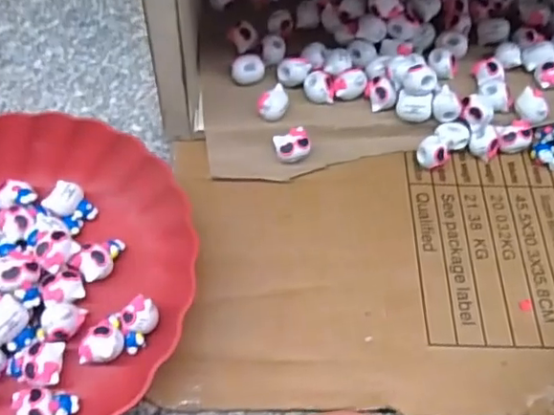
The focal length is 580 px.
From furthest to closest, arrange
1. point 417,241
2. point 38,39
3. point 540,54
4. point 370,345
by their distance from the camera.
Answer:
point 38,39 > point 540,54 > point 417,241 > point 370,345

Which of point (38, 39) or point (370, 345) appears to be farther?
point (38, 39)

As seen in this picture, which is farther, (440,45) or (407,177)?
(440,45)

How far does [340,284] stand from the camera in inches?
15.56

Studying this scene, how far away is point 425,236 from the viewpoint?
414mm

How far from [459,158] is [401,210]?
2.86 inches

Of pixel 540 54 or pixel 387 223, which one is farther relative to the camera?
pixel 540 54

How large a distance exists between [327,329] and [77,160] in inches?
8.61

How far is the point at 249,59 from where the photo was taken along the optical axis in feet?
1.53

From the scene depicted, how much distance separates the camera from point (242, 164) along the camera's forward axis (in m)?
0.45

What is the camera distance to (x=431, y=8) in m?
0.49

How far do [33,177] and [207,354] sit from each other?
190mm

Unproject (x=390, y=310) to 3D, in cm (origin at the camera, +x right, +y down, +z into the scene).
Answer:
(7.5, 6.8, 38.3)

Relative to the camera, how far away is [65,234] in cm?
38.5

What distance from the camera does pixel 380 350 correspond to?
36.9 cm

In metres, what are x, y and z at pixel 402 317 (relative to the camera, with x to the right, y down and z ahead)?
(0.082, 0.072, 0.381)

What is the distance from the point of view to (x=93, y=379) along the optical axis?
365 millimetres

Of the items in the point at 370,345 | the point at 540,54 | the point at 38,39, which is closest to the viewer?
the point at 370,345

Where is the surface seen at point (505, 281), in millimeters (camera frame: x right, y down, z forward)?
(157, 51, 398)

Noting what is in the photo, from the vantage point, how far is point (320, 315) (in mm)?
387

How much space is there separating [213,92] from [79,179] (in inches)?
4.90

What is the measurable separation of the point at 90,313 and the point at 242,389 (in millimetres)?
112

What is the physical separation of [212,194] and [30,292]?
141 millimetres
